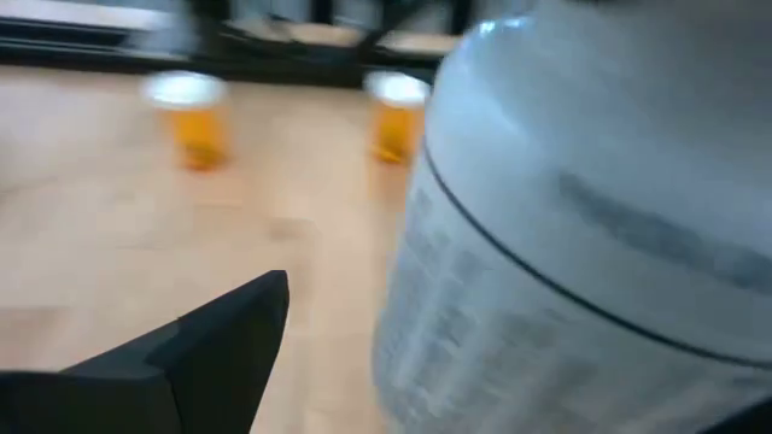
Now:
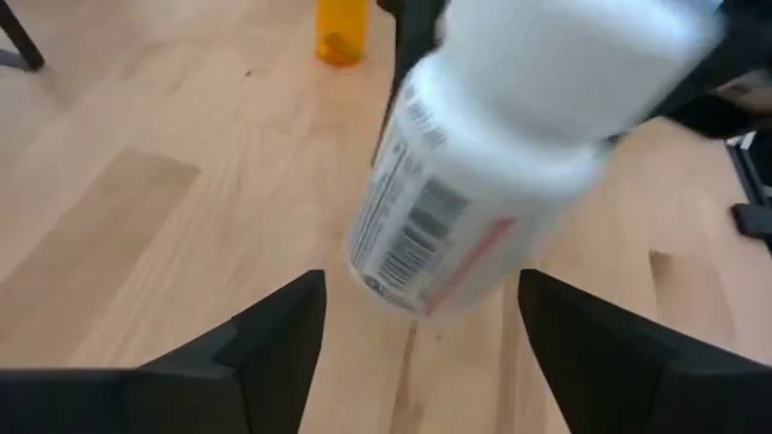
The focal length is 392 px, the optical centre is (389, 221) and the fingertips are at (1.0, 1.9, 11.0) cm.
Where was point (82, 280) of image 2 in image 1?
out of view
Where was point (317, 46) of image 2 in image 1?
[179, 157]
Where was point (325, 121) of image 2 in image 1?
[194, 227]
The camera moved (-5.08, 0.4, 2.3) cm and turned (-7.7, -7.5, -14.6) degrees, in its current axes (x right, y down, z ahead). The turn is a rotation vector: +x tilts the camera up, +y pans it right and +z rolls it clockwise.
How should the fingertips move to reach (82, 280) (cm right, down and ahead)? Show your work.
Match in image 1: out of view, so can't triangulate
Depth by eye ≈ 18.4 cm
Right of the camera ≈ -14.6 cm
Down from the camera ≈ 2.8 cm
Offset = (right, down, depth) − fingertips = (-14.6, 2.8, 18.4) − (1.0, 1.9, 11.0) = (-15.6, 0.9, 7.4) cm
If I closed now, would that point be between the fingertips? no
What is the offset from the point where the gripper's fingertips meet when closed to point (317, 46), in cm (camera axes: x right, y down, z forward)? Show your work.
Match in image 1: (179, 157)
Lens distortion: small
Corrected for the turn = (179, 157) rotated by (7.7, 7.5, 14.6) degrees = (262, 63)
Parallax in x = 262 − 317 = -55 px
Pixels from centre = 262 − 389 = -127 px
Depth = (focal length × move right − pixels from centre × move ahead) ÷ parallax = (392 × (-5.08) − (-127) × 2.3) ÷ (-55) = (-1991.36 − (-292.1)) ÷ (-55) = -1699.26 ÷ (-55) = 30.9 cm
Right of the camera = (x − centre x) × depth ÷ focal length = (317 − 389) × 30.9 ÷ 392 = -5.7 cm
Down from the camera = (y − centre y) × depth ÷ focal length = (46 − 221) × 30.9 ÷ 392 = -13.8 cm
Offset = (right, down, depth) − fingertips = (-5.7, -13.8, 30.9) − (1.0, 1.9, 11.0) = (-6.7, -15.7, 19.9) cm
If I closed now, would that point be between the fingertips? no
